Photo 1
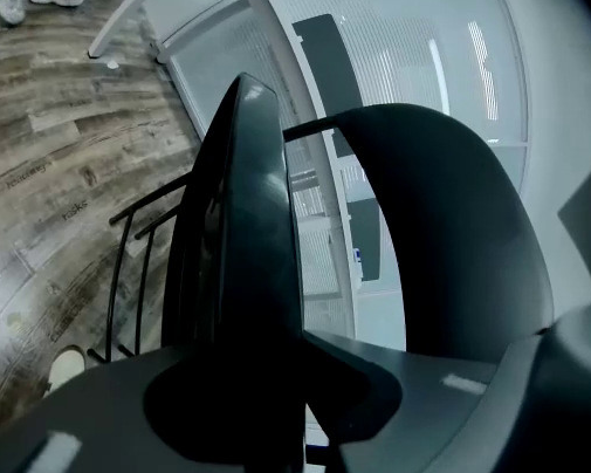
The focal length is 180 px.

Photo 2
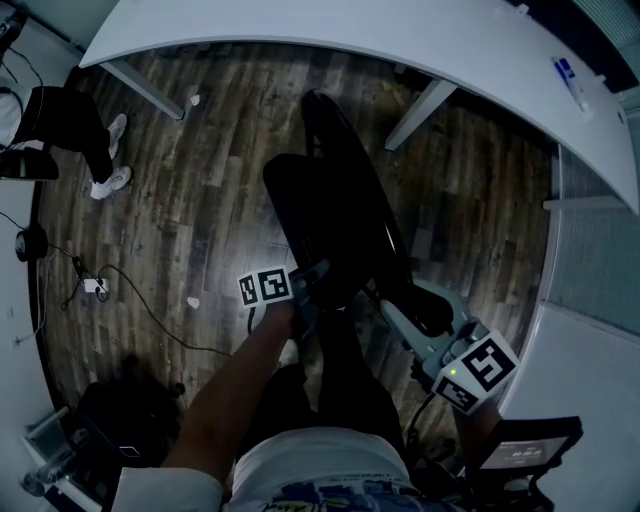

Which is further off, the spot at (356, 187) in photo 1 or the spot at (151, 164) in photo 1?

the spot at (356, 187) in photo 1

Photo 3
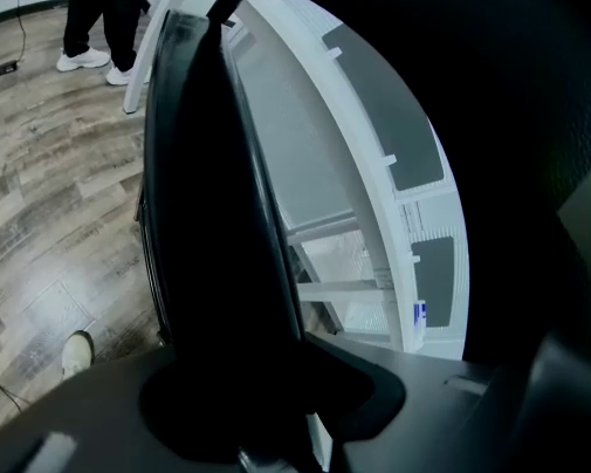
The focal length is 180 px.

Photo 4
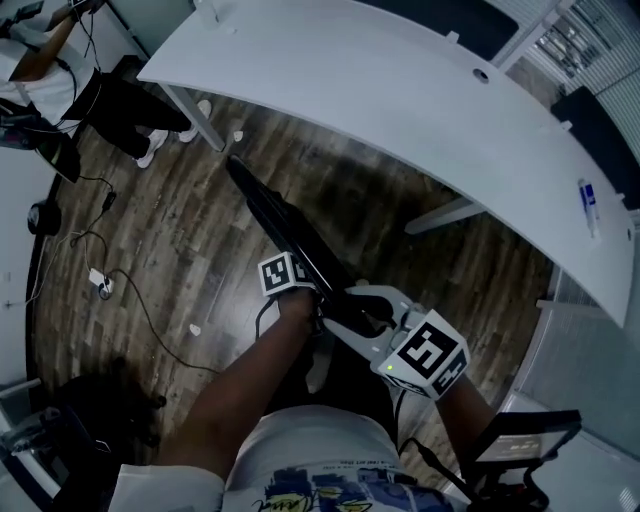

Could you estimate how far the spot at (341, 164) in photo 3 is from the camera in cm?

34.7cm

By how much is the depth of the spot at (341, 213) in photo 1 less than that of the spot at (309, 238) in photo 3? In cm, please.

56.1cm

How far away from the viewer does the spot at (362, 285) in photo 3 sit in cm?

52.9cm

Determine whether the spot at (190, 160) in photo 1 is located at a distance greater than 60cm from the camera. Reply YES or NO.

YES

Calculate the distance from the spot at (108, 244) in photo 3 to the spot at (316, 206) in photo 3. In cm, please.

107.8cm

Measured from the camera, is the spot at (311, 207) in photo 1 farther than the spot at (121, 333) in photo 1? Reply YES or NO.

YES

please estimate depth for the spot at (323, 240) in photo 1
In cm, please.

134.5cm

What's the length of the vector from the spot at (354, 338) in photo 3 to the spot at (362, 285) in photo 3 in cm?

133.9cm

